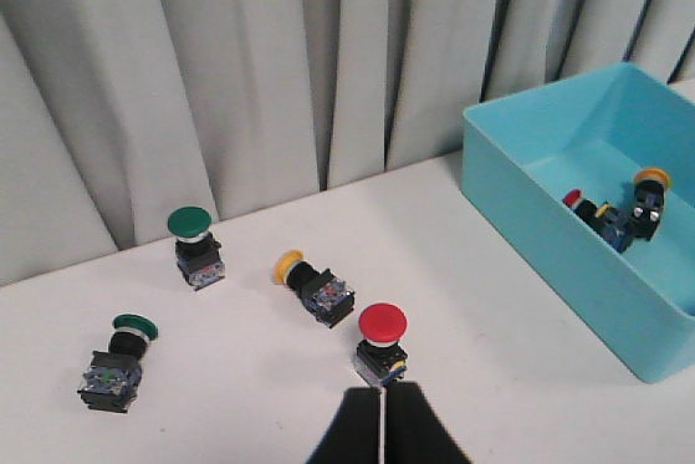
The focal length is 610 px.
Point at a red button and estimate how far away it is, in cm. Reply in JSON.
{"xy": [382, 321], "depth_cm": 46.9}
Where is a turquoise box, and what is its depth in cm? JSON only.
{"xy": [617, 105], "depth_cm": 73.1}
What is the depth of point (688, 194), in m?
0.69
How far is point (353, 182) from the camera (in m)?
0.70
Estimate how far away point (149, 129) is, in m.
0.52
